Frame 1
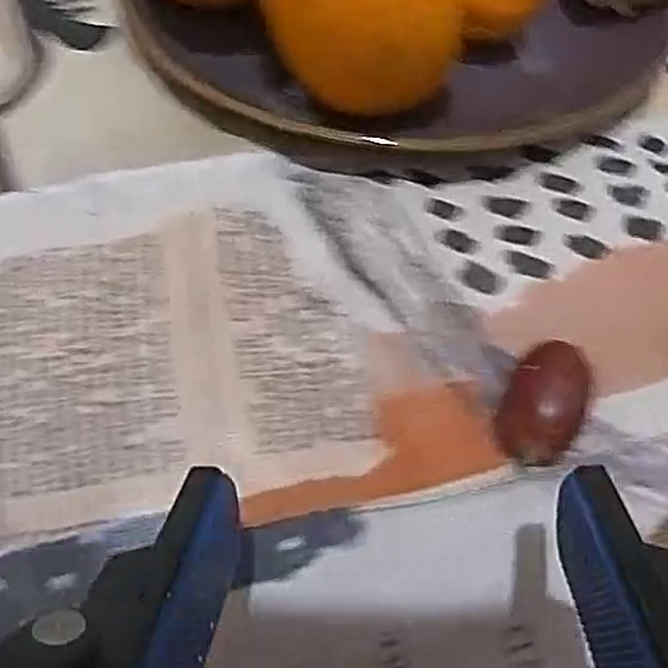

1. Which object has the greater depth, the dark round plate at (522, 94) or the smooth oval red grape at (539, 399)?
That's the dark round plate.
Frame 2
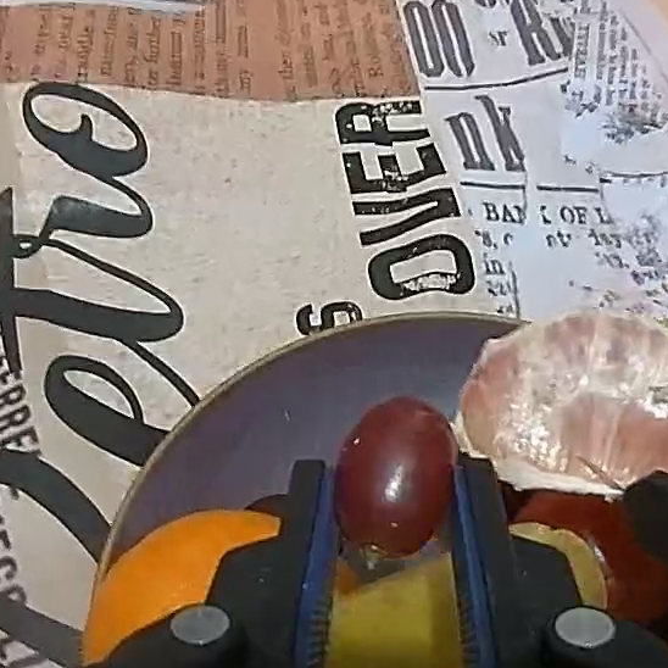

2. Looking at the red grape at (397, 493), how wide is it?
That'd be about 0.02 m.
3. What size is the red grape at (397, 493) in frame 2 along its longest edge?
I'd guess 0.03 m.
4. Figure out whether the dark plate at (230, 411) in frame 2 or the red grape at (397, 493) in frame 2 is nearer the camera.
The closer one is the red grape.
